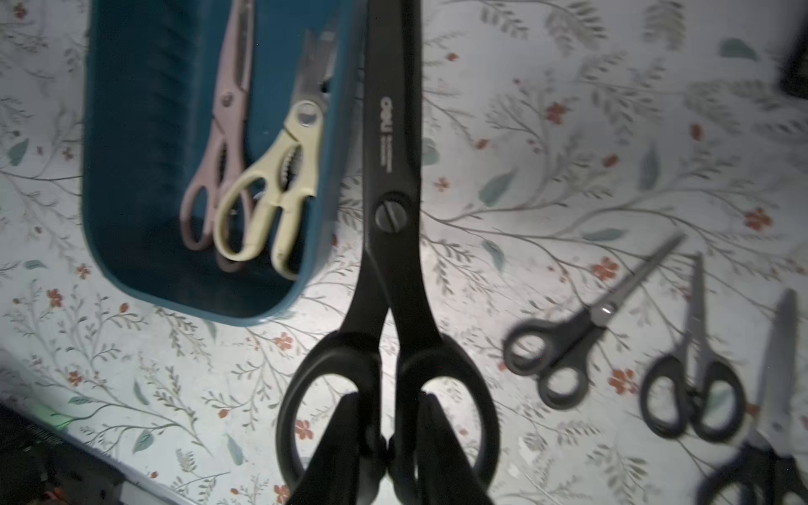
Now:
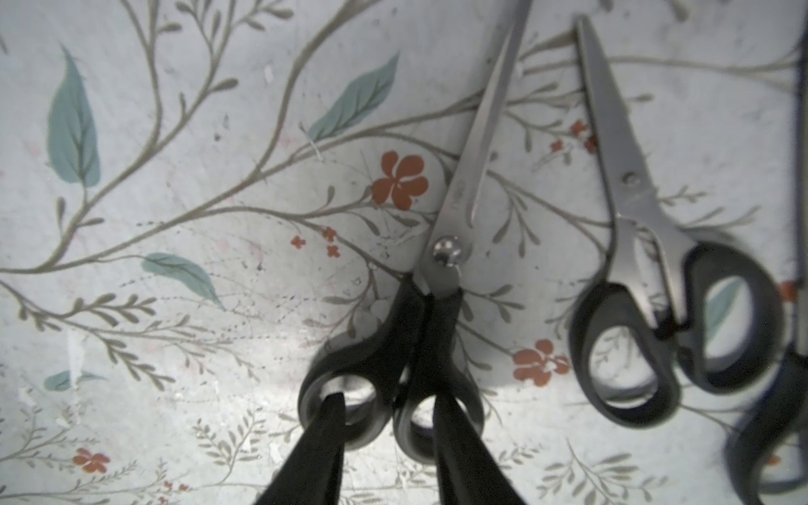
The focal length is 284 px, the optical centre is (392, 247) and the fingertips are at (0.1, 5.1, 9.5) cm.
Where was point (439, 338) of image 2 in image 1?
[587, 343]
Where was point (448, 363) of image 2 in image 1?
[585, 357]
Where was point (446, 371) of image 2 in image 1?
[583, 360]
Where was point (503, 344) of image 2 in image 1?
[611, 361]
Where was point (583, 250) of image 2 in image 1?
[666, 338]
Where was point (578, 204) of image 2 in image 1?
[672, 317]
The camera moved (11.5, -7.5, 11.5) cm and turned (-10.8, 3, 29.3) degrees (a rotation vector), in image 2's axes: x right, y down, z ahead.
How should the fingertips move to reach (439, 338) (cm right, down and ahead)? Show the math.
Same point in image 1: (587, 343)
Lens distortion: small
Without the rotation = (587, 343) rotated by (10.8, -3, -29.3) degrees = (572, 189)
Shift in y = 189 - 338 = -149 px
Pixels from centre = 189 - 247 = -58 px
Depth = (focal length * move down - pixels from centre * move ahead) / shift = (284 * (-7.5) - (-58) * 11.5) / (-149) = (-2130 - (-667)) / (-149) = -1463 / (-149) = 9.8 cm
Right of the camera ~ 1.7 cm
Down from the camera ~ 2.9 cm
From the fingertips = (right, down, depth) - fingertips = (1.7, 2.9, 9.8) - (0.1, 5.1, 9.5) = (1.6, -2.2, 0.3) cm
Is that point where the fingertips would close? maybe
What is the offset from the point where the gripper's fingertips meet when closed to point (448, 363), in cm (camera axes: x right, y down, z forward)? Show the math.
Same point in image 1: (585, 357)
Lens distortion: small
Without the rotation = (585, 357) rotated by (10.8, -3, -29.3) degrees = (575, 202)
Shift in y = 202 - 363 = -161 px
Pixels from centre = 202 - 247 = -45 px
Depth = (focal length * move down - pixels from centre * move ahead) / shift = (284 * (-7.5) - (-45) * 11.5) / (-161) = (-2130 - (-517.5)) / (-161) = -1612.5 / (-161) = 10.0 cm
Right of the camera ~ 2.0 cm
Down from the camera ~ 3.8 cm
From the fingertips = (right, down, depth) - fingertips = (2.0, 3.8, 10.0) - (0.1, 5.1, 9.5) = (1.9, -1.3, 0.5) cm
Is that point where the fingertips would close? maybe
